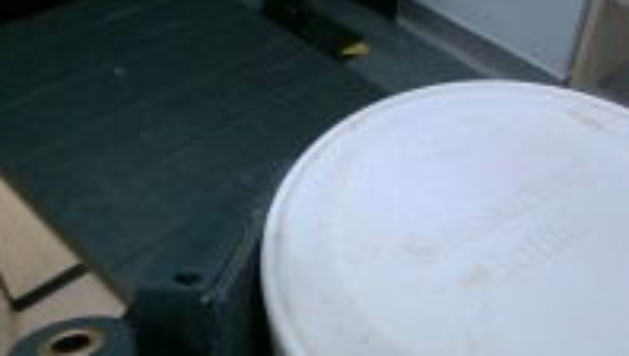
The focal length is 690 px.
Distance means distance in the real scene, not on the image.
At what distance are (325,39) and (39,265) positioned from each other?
157.9 centimetres

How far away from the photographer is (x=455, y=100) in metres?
0.099

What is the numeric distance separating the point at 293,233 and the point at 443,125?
1.01 inches

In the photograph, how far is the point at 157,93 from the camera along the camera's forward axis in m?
0.438

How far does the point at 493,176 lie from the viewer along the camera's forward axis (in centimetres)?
8.7

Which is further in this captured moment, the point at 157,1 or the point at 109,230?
the point at 157,1

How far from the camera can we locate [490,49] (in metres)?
2.076

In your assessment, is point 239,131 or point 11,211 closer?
point 239,131

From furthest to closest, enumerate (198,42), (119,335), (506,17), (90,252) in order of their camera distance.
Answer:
(506,17), (198,42), (90,252), (119,335)

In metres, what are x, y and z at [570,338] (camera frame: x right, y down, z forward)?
(0.028, 0.017, 0.072)

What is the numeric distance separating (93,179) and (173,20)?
166mm

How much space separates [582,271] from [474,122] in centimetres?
2.7

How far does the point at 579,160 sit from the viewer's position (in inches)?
3.43

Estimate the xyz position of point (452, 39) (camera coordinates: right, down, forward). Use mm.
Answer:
(446, -444, 2166)

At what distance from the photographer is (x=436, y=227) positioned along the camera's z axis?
8.3cm

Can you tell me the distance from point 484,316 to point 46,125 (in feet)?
1.243

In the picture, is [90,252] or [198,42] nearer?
[90,252]

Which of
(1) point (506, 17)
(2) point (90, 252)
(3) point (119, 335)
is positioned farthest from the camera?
(1) point (506, 17)

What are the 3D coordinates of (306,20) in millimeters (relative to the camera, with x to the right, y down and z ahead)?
(-15, -457, 2025)

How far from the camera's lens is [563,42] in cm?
188.6

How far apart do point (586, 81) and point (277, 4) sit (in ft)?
3.014

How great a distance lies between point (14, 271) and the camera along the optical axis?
58.2 cm

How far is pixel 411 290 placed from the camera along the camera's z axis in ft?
0.255
